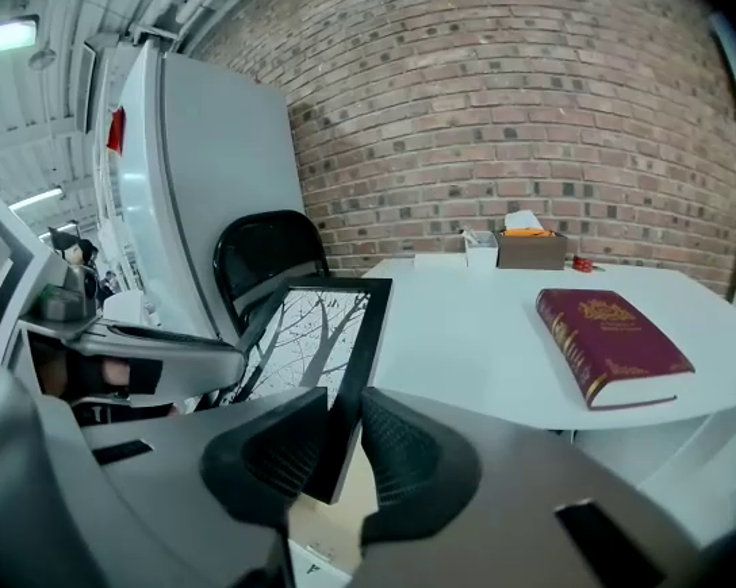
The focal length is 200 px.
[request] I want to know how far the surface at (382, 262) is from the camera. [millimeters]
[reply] 756 millimeters
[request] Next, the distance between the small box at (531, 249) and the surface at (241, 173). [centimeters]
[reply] 85.7 centimeters
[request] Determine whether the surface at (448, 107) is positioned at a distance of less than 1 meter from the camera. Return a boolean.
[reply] True
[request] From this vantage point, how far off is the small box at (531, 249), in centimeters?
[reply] 48.8 centimeters
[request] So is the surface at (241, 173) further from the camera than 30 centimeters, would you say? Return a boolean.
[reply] True
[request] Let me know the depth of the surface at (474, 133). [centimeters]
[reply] 50.6 centimeters
